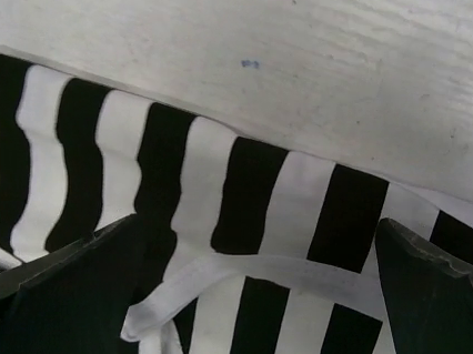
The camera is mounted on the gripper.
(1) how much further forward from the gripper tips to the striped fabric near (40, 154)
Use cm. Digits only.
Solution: 5.1
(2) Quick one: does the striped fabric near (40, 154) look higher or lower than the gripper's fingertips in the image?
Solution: higher
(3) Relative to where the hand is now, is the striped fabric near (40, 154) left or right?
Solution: left
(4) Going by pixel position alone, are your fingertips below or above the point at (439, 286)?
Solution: above
